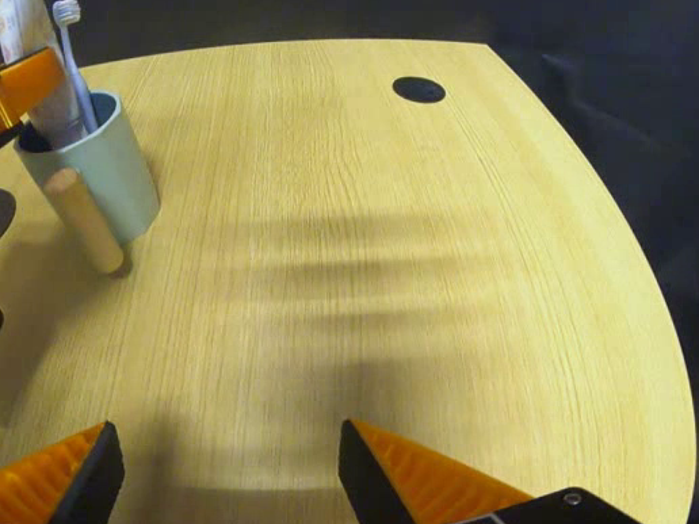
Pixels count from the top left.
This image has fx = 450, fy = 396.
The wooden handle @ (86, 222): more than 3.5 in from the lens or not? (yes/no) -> yes
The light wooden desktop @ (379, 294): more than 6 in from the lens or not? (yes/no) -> yes
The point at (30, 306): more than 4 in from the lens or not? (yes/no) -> yes
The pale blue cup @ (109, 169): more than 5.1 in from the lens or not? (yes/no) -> yes
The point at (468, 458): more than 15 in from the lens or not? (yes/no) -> no
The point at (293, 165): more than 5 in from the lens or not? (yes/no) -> yes
